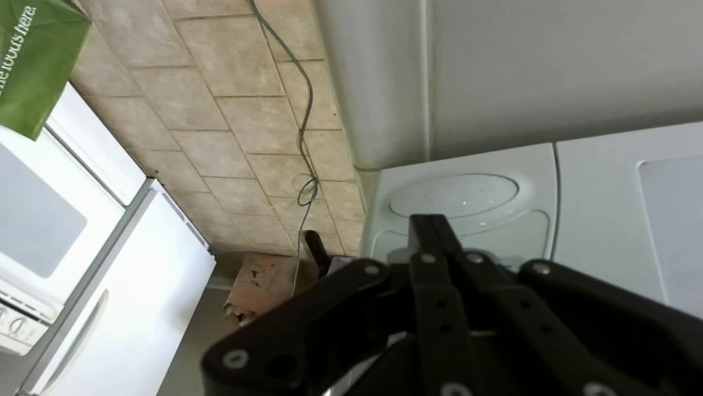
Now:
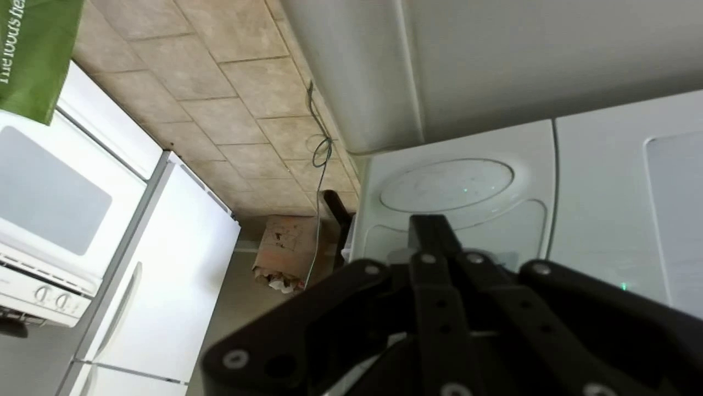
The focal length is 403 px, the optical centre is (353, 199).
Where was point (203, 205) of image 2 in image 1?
[180, 237]
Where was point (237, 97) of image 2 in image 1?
[229, 131]
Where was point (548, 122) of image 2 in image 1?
[549, 145]
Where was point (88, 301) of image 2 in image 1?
[44, 328]
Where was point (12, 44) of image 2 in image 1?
[11, 58]
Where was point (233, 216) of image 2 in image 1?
[209, 251]
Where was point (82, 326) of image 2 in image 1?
[34, 356]
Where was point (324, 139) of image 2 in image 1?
[310, 179]
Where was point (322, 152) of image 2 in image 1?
[307, 192]
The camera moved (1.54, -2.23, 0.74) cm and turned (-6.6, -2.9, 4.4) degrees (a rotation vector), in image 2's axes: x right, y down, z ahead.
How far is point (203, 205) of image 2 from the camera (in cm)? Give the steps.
Match in image 1: (180, 237)
Lens distortion: small
With the camera's turn undone = (180, 237) rotated by (6.6, 2.9, -4.4) degrees = (206, 202)
Disparity in x = 206 − 203 = 3 px, too small to triangulate
Depth ≈ 240.1 cm
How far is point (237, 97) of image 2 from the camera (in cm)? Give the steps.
Match in image 1: (229, 131)
Lens distortion: small
With the camera's turn undone = (229, 131) rotated by (6.6, 2.9, -4.4) degrees = (242, 93)
Disparity in x = 242 − 237 = 5 px, too small to triangulate
Depth ≈ 171.0 cm
